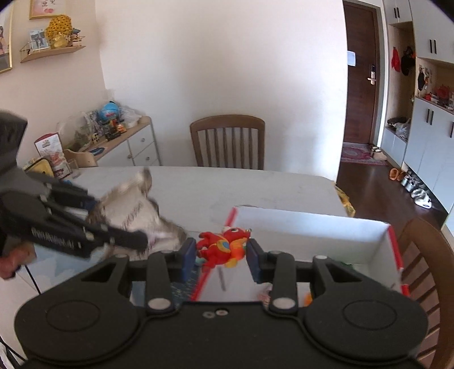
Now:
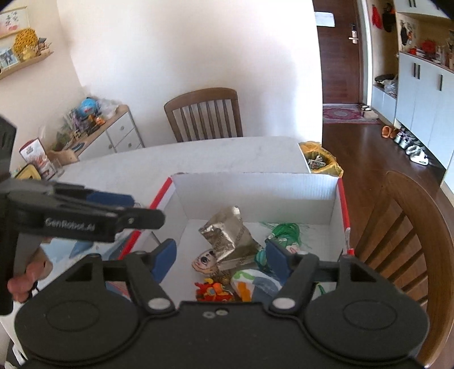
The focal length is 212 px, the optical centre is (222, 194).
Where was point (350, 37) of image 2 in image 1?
[369, 77]
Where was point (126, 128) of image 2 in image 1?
[147, 141]
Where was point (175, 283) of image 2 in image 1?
hidden
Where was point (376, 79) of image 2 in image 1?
[388, 121]
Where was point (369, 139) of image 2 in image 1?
[376, 180]
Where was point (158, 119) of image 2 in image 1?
[179, 138]
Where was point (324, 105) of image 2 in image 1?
hidden
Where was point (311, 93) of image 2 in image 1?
[333, 133]
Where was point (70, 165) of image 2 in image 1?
[87, 169]
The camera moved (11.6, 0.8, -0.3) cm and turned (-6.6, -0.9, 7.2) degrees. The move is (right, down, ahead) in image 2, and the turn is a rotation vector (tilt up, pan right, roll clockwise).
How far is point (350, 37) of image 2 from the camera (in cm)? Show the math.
Same point in image 1: (369, 77)
Lens distortion: too large to triangulate
Depth by eye ≈ 175.9 cm
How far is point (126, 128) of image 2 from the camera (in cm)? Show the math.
Same point in image 1: (147, 141)
Lens distortion: too large to triangulate
Depth by eye ≈ 128.4 cm
